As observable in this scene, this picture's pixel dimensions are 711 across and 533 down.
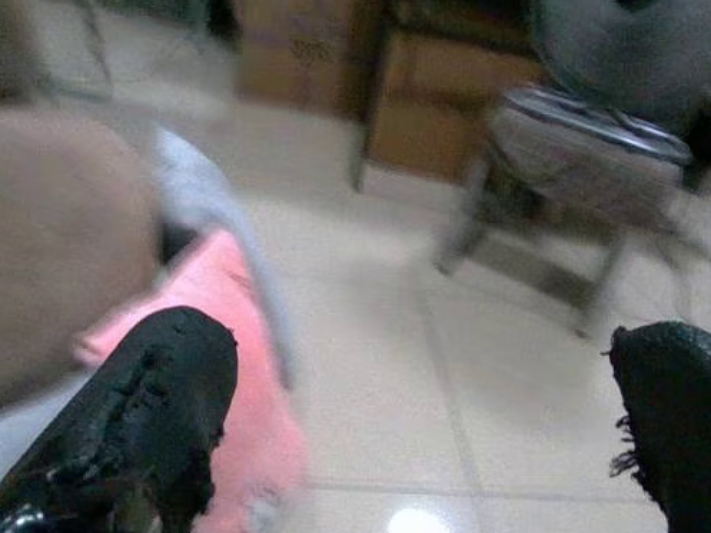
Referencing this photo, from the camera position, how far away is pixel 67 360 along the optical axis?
546mm

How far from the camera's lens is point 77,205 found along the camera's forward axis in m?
0.644

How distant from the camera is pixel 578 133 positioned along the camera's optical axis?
1174 millimetres

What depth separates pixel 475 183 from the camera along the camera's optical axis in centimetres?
128.5

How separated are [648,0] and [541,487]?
90.7 cm

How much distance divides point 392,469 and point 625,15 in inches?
37.19

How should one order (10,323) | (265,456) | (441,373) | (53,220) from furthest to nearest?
(441,373), (265,456), (53,220), (10,323)

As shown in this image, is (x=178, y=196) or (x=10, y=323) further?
(x=178, y=196)

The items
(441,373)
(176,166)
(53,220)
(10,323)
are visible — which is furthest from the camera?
(441,373)

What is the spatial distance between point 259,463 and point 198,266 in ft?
0.810

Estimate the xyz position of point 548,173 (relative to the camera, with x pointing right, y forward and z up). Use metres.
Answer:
(0.390, 1.181, 0.187)

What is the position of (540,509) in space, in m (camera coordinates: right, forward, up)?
(0.289, 0.898, -0.383)

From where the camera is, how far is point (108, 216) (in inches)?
25.93

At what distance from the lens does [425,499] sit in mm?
880

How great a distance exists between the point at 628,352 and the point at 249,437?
632 millimetres

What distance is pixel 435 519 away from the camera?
0.855 m

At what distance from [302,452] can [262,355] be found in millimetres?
201

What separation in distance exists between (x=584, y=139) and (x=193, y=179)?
0.770 metres

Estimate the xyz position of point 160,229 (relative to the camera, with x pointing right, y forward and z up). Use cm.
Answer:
(-24.7, 75.7, 4.6)

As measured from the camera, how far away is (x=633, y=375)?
0.093 metres

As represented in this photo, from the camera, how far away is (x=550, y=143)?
1172mm

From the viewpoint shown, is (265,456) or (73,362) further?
(265,456)

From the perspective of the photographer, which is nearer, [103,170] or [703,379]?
[703,379]
